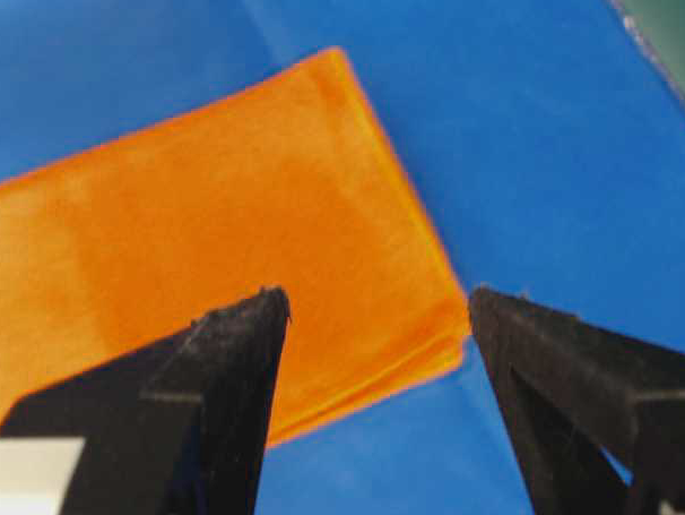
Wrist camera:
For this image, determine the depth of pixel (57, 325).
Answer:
about 29 cm
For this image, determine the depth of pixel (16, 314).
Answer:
about 29 cm
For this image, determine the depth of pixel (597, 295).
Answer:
about 32 cm
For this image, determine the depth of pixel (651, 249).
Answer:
about 33 cm
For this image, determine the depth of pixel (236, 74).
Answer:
about 33 cm
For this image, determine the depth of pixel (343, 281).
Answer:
about 30 cm
